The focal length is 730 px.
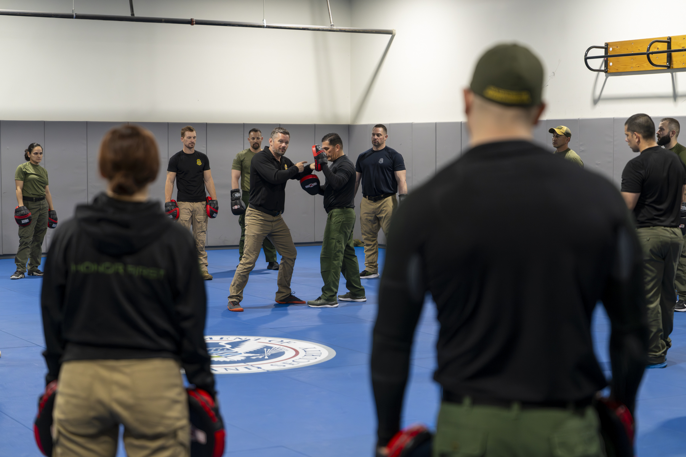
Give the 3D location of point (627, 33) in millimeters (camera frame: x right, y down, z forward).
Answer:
(4481, -3070, 11477)

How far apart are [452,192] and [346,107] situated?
15.9 metres

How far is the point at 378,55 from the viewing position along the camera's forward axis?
54.2 ft

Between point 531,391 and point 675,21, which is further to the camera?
point 675,21

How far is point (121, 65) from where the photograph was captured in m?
14.8

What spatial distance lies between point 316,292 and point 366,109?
7576 millimetres

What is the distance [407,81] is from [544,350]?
1453cm

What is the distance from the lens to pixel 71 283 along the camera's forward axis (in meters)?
2.50

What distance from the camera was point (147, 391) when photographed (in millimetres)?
2424

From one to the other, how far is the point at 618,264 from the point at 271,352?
5.28 metres

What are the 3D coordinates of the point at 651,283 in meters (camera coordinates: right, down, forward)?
(2.60, 0.46, 6.14)

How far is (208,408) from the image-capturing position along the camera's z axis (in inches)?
99.7

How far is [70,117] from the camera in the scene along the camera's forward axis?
14500mm

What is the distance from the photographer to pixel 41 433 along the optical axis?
2619mm

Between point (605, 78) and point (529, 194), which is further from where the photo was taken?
point (605, 78)

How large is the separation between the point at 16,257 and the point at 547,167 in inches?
451

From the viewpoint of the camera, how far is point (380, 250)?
643 inches

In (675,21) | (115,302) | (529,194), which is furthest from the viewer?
(675,21)

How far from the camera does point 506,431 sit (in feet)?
5.58

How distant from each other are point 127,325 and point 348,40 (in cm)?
1548

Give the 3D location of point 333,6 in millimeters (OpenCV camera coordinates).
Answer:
(-217, -5174, 16953)

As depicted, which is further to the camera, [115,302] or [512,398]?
[115,302]

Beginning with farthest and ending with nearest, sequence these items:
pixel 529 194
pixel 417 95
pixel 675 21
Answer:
pixel 417 95, pixel 675 21, pixel 529 194
